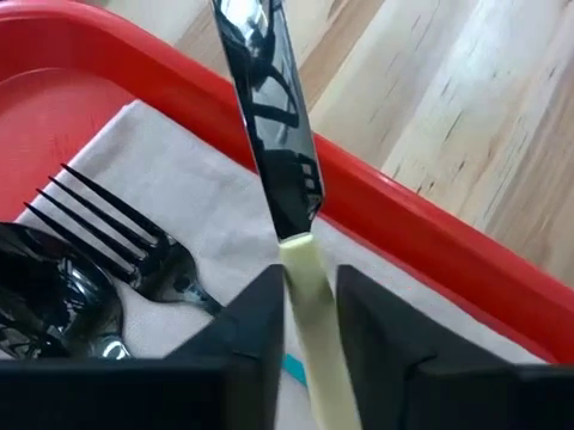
Would it be incorrect to say the knife at (x=275, y=131) sits farther from the lens than the black fork at (x=160, y=265)?
1. yes
2. no
1
In the camera's view, which direction should the gripper travel to get farther from the black spoon at (x=36, y=293), left or right?
1. right
2. left
1
If this photo were printed on thin paper and viewed through the back against a light, would the black fork at (x=160, y=265) appear to the right or left of the knife at (x=275, y=131)?
1. right
2. left
1
Is it true that the knife at (x=275, y=131) is closer to the camera than the black fork at (x=160, y=265)?
1. yes
2. no
1
An arrow drawn on the photo from the black fork at (x=160, y=265) to the black spoon at (x=36, y=293) points which way horizontally, right or left?
1. left
2. right
1
